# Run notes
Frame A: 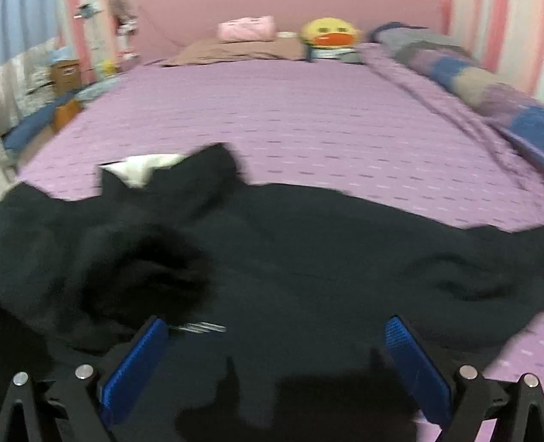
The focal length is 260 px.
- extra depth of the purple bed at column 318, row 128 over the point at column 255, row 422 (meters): 0.41
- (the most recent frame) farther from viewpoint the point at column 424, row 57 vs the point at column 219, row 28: point at column 219, row 28
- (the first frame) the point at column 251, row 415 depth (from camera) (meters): 0.16
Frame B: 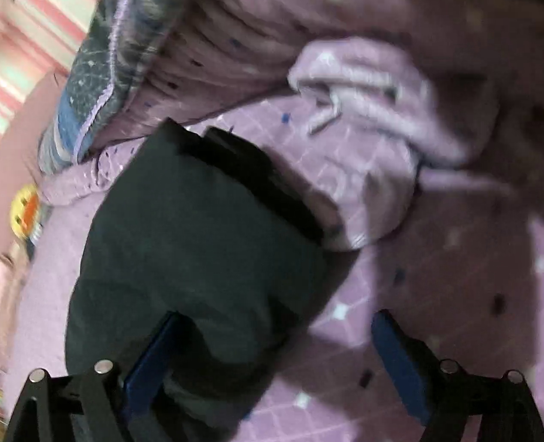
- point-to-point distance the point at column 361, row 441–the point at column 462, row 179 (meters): 0.13
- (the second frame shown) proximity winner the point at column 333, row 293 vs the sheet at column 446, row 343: sheet at column 446, row 343
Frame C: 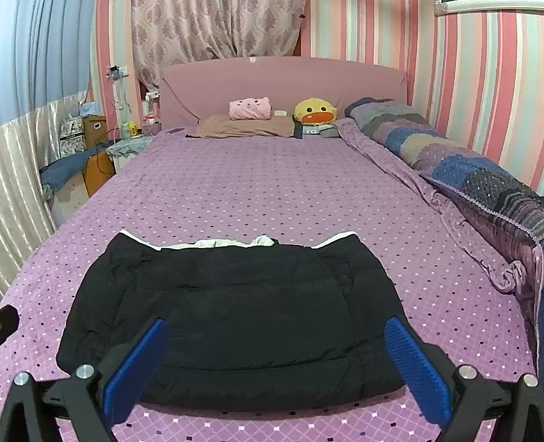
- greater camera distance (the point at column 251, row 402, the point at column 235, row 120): point at column 235, row 120
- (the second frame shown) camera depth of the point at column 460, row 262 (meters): 0.09
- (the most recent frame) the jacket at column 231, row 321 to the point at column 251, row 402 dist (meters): 0.12
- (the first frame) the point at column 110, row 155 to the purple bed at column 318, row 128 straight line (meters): 0.49
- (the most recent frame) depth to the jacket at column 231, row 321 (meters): 0.34
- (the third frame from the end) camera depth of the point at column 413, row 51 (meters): 0.89
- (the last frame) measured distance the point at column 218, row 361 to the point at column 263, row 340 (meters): 0.07
